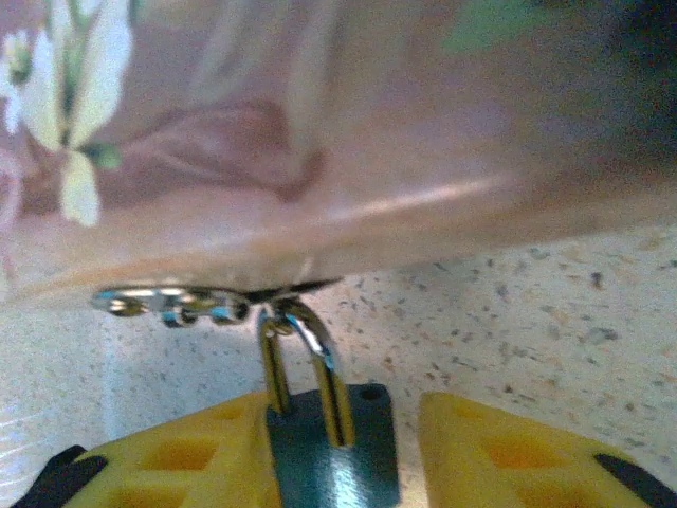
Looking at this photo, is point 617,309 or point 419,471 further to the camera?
point 419,471

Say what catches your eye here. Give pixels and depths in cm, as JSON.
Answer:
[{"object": "padlock", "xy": [328, 466], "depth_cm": 7.8}]

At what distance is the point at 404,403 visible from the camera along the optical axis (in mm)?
116

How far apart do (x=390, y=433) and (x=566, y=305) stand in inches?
1.91

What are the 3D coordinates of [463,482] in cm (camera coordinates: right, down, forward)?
(1.9, 3.4, 6.2)

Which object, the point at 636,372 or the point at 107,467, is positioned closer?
the point at 107,467

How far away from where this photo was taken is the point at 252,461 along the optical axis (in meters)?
0.073

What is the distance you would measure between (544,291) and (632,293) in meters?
0.017

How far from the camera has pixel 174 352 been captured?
0.178 m

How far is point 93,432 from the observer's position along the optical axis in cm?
22.4

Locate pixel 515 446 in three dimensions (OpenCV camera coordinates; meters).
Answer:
(0.030, 0.032, 0.071)

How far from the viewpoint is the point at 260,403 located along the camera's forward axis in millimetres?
83

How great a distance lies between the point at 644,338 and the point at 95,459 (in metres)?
0.104

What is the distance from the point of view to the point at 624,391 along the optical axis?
87 millimetres

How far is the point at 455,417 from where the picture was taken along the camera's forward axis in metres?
0.075

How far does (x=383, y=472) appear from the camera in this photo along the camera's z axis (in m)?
0.082

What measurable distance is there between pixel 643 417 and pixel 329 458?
66 millimetres

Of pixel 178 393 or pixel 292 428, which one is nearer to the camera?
pixel 292 428
